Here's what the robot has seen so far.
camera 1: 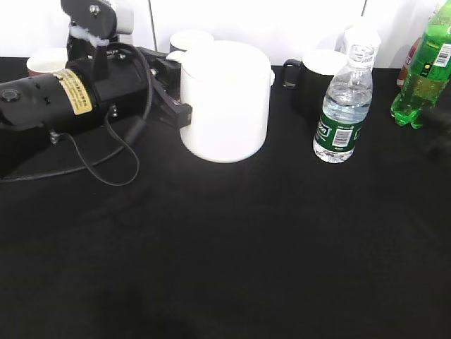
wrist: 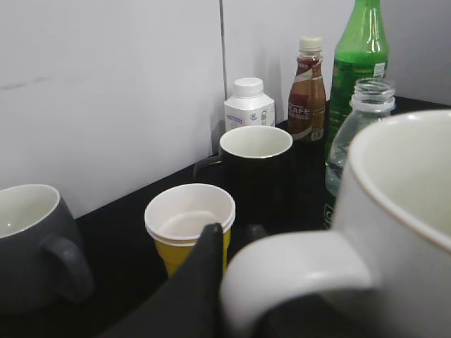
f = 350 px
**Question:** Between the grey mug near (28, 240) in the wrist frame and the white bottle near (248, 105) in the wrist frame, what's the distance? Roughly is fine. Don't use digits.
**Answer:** Ten inches.

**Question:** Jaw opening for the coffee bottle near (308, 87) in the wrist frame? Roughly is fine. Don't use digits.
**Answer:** Two inches.

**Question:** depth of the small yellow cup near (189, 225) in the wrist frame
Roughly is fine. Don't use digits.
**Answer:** Eleven inches.

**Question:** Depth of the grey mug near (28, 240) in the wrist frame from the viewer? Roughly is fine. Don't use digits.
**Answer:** Ten inches.

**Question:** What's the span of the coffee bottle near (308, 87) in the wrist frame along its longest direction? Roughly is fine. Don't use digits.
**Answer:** Five inches.

